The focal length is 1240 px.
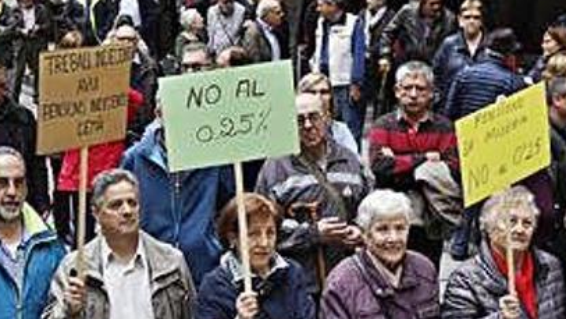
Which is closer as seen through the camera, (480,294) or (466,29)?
(480,294)

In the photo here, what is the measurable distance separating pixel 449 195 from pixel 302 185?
2.84 ft

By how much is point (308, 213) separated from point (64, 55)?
1.45 meters

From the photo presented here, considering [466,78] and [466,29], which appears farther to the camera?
[466,29]

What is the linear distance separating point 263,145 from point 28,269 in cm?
107

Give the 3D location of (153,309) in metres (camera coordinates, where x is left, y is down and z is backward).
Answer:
(0.51, 0.59, -4.84)

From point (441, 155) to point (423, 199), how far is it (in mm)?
270

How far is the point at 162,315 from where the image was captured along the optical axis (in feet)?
15.9

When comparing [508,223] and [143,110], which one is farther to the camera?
[143,110]

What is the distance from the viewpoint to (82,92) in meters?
5.07

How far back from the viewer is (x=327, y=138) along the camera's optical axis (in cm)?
615

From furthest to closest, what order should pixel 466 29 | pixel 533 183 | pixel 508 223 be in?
pixel 466 29 > pixel 533 183 > pixel 508 223

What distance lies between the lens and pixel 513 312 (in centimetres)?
465

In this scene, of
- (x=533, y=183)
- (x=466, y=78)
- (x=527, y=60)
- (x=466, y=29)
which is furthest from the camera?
(x=527, y=60)

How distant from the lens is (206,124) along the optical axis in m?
4.86

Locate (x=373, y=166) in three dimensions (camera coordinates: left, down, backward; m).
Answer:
(-0.46, 0.04, -6.34)

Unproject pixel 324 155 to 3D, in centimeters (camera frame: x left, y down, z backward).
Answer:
(-20, -2, -609)

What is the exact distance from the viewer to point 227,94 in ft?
16.0

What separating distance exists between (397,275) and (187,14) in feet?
20.5

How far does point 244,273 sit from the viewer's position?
4.63m

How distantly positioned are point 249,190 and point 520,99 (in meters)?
1.97

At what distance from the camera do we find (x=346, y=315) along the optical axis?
472cm

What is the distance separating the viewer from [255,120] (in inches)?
195
